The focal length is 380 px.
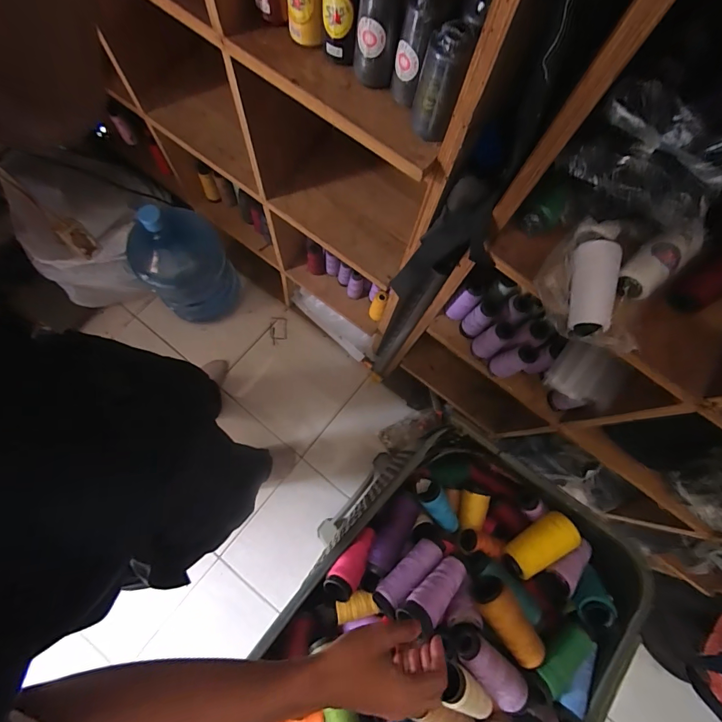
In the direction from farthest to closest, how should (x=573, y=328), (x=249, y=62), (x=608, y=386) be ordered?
(x=608, y=386) > (x=249, y=62) > (x=573, y=328)

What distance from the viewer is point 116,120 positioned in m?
1.056

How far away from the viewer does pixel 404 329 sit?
1104mm

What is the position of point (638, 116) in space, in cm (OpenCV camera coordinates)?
(26.3, -23.1, 35.9)

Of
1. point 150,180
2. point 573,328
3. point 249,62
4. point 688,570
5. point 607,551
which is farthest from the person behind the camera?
point 150,180

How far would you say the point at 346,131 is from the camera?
1.604 ft

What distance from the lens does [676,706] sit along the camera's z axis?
1103mm

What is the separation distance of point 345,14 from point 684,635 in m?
1.600

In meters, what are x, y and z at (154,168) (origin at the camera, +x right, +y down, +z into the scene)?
(-0.623, -0.580, 1.143)

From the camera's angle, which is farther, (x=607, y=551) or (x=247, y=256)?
(x=247, y=256)

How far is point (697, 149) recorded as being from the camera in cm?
34.7

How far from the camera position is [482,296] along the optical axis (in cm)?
66.9

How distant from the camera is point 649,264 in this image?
44.5 cm

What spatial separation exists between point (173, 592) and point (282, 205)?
1.185m

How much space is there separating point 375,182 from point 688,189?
0.580m

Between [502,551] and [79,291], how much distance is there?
1412mm

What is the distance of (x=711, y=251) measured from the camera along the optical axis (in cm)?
47.5

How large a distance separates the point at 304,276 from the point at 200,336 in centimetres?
54.0

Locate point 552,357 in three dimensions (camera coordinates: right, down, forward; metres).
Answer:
(0.332, -0.005, 0.658)

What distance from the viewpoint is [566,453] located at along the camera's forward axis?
87.3 centimetres

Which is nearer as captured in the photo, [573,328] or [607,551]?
[573,328]

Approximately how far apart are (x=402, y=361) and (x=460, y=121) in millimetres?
714

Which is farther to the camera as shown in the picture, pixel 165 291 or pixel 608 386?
pixel 165 291
